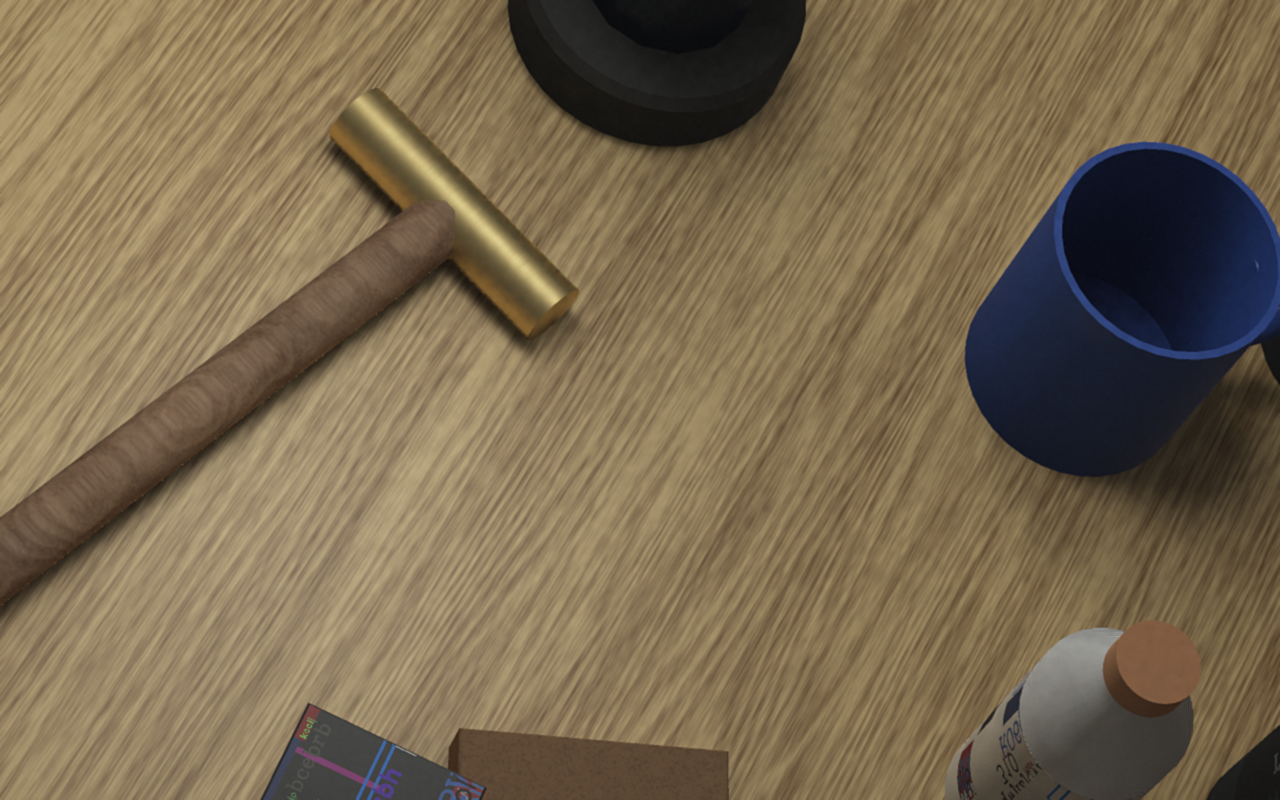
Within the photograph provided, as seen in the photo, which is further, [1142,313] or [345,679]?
[1142,313]

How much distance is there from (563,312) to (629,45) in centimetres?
10.9

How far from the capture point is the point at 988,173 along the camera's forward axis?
1417mm

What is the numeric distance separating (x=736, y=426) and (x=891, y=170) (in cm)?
13.7

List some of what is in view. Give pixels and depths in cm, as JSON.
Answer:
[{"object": "bottle", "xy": [1087, 721], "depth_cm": 119.2}]

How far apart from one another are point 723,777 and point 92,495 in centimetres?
24.4

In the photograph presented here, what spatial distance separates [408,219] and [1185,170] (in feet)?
0.958

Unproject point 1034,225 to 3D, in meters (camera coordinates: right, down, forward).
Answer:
(0.158, -0.070, 1.411)

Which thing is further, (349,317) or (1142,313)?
(1142,313)

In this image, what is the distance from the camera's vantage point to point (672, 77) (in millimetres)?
1359

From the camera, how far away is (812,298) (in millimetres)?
1372

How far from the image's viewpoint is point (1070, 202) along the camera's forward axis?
133.1 cm

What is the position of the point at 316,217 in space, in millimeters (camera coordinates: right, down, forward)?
(-123, -69, 1336)

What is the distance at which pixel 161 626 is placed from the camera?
125.1cm

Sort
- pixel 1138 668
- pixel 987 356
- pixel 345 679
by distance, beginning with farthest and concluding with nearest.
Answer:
pixel 987 356 → pixel 345 679 → pixel 1138 668

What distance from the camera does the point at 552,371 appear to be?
1.332m

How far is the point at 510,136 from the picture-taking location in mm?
1372

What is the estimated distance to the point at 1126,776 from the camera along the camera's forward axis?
119.9cm
